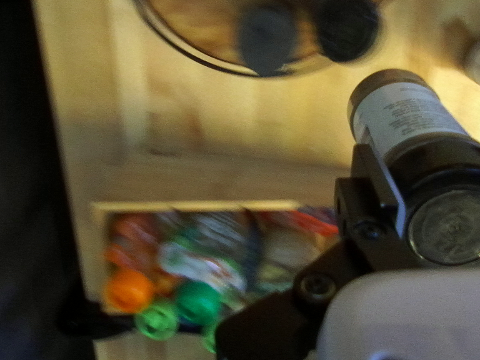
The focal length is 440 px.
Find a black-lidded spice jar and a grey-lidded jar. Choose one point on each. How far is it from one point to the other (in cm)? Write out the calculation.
Black-lidded spice jar: pixel (346, 12), depth ≈ 27.2 cm
Grey-lidded jar: pixel (456, 224), depth ≈ 14.3 cm
Offset in the image plane ≈ 10.9 cm
Depth offset = 27.2 - 14.3 = 12.9 cm
Total distance = sqrt(offset in the image plane^2 + depth offset^2) = sqrt(10.9^2 + 12.9^2) = 16.9 cm
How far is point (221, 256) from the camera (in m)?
0.383
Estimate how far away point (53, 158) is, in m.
0.718
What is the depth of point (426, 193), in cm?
14.1
